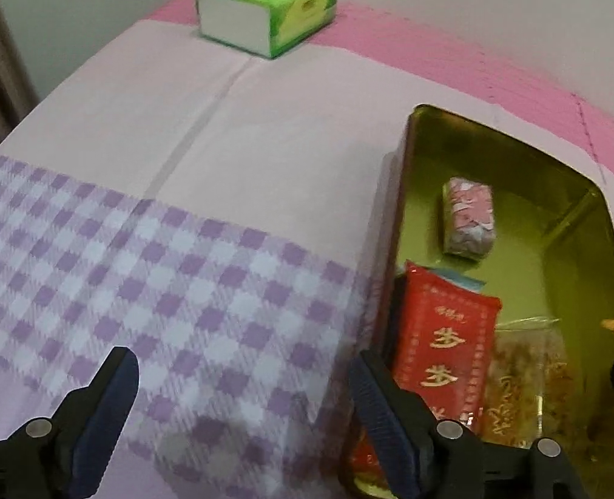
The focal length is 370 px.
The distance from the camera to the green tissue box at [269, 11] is 0.284 metres.
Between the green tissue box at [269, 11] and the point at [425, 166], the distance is 0.191 metres.
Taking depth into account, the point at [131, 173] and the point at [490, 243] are 0.241 metres apart.
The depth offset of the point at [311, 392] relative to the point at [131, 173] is -0.058 metres.
